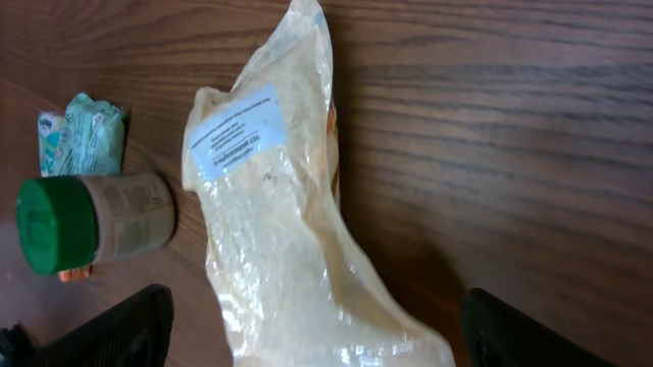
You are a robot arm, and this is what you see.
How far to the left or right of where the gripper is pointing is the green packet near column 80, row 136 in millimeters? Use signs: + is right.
-227
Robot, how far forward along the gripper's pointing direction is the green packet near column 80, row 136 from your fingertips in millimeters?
220
